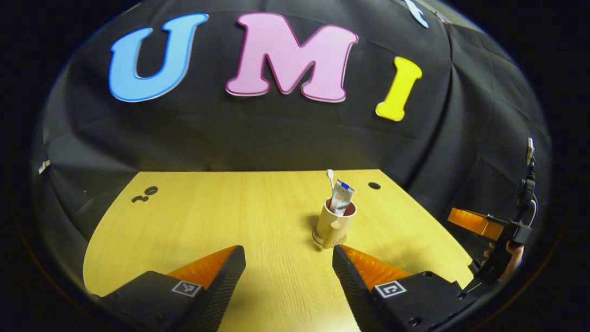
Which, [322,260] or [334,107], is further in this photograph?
[334,107]

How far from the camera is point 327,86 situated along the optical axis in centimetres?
43.6

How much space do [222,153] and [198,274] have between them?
0.490 m

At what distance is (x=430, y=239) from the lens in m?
0.360

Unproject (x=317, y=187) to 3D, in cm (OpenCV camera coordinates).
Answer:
(7.5, 8.0, 57.5)

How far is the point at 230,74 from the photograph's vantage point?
1.188 ft

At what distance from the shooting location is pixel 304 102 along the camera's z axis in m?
0.463

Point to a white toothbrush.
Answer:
(330, 177)

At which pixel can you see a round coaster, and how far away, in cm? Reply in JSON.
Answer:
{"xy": [327, 240], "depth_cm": 33.0}

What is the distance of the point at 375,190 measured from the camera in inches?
23.31

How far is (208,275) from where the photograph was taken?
0.264 ft

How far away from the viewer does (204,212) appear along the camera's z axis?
1.317 ft

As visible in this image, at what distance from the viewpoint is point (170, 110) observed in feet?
1.229

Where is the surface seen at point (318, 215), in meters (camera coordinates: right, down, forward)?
(0.064, 0.153, 0.449)

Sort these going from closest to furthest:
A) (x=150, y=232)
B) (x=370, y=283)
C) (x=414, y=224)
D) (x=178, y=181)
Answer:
(x=370, y=283) < (x=150, y=232) < (x=414, y=224) < (x=178, y=181)

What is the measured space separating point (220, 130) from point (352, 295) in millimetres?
511

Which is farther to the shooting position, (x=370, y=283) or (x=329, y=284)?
(x=329, y=284)

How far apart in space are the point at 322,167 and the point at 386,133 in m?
0.295

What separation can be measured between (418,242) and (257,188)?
531 mm

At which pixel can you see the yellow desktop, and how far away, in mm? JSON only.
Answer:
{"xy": [215, 212], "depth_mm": 412}
